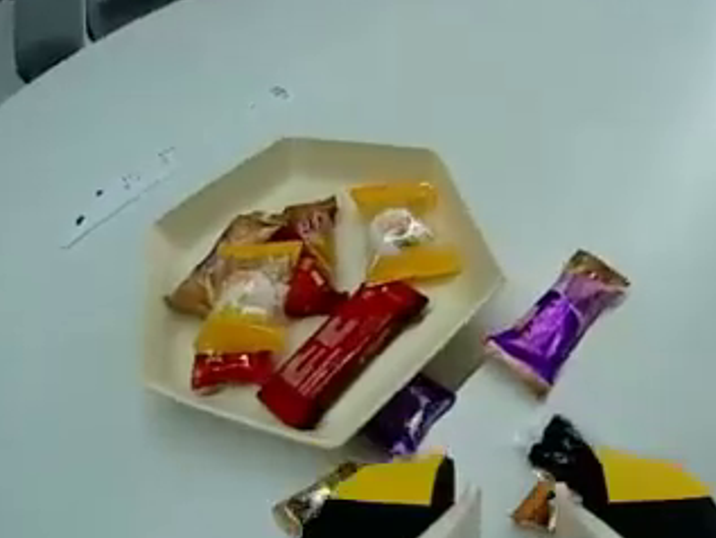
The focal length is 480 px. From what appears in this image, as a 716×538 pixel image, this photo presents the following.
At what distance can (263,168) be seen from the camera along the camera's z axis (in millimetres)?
320

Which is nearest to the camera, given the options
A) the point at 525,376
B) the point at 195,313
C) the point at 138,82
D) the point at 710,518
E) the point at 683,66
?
the point at 710,518

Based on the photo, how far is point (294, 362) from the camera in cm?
22.5

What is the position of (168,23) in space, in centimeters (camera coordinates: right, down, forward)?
(-35.7, -39.5, 69.9)

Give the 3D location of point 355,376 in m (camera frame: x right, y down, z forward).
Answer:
(-0.003, 0.052, 0.230)

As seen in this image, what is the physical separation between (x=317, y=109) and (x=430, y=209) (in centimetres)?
18.7

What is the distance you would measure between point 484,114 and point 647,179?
14.4 cm

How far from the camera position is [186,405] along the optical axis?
0.793 ft

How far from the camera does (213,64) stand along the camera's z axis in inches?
20.59

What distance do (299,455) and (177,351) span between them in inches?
3.48

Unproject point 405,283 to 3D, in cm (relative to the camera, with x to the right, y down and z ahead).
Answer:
(2.5, 0.8, 25.2)

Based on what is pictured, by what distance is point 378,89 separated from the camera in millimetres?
418

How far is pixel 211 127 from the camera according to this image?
420mm

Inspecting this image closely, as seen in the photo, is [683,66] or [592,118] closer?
[592,118]

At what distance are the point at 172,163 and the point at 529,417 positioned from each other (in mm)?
346

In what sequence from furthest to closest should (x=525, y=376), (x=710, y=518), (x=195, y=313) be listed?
(x=195, y=313), (x=525, y=376), (x=710, y=518)

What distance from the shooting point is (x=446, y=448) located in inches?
8.02

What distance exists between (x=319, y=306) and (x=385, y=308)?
3.6 centimetres

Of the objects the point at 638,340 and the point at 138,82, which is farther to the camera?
the point at 138,82

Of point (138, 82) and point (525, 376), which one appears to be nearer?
point (525, 376)

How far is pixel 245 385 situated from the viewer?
0.235 metres

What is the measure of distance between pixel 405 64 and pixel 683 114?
0.275m

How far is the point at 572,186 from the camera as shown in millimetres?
297
